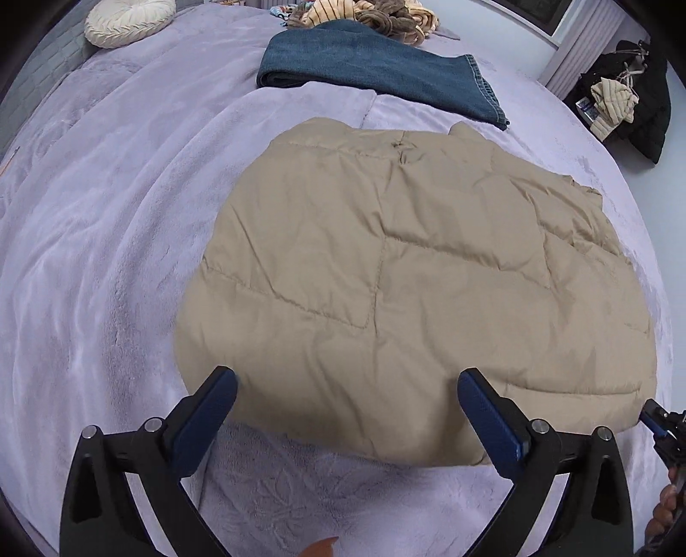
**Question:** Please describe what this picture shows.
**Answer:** A beige quilted item lies spread on a bed with a pale lavender cover, with folded dark blue denim and other fabric items behind it and a gripper's two jaws in the foreground.

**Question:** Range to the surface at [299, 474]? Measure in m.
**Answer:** Somewhere near 0.143 m.

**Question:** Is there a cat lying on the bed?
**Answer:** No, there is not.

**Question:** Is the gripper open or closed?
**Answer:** The gripper is open.

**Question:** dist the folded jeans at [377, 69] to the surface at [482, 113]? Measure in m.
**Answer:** About 0.185 m.

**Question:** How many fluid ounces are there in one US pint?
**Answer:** 16 fluid ounces.

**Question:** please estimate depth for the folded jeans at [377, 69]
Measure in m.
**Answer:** I'd say 0.305 m.

